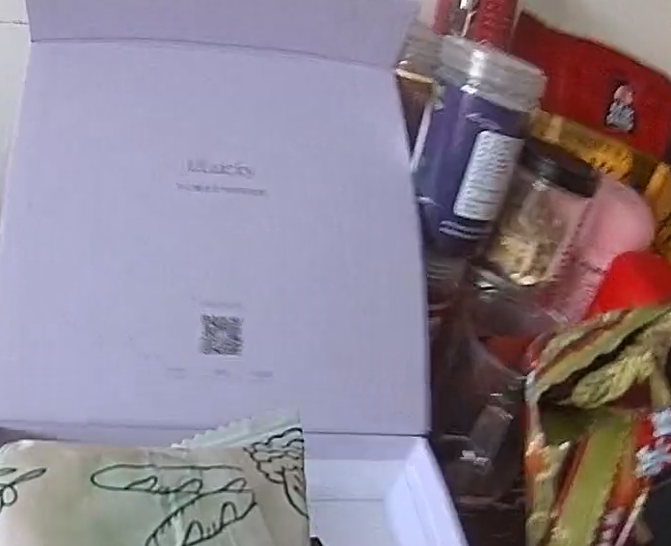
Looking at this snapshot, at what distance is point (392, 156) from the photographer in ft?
1.13

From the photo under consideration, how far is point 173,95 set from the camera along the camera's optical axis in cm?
31.8

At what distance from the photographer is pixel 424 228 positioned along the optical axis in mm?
342

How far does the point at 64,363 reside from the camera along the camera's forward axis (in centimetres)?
25.2

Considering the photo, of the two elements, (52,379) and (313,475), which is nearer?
(52,379)

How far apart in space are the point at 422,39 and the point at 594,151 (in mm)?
233

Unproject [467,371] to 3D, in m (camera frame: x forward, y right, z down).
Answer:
(0.305, 0.071, 0.048)

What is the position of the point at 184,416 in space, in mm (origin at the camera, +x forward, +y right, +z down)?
(262, -69, 66)

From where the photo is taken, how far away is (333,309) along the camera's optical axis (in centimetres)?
30.1

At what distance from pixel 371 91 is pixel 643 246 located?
0.22m

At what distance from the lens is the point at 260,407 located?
0.899ft

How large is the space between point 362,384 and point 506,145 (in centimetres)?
15.3

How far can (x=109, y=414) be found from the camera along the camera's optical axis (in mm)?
252

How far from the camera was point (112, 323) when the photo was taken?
26.5 centimetres

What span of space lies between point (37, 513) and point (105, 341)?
194mm

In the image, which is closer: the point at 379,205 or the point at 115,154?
the point at 115,154

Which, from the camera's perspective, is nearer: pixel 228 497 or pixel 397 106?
pixel 228 497
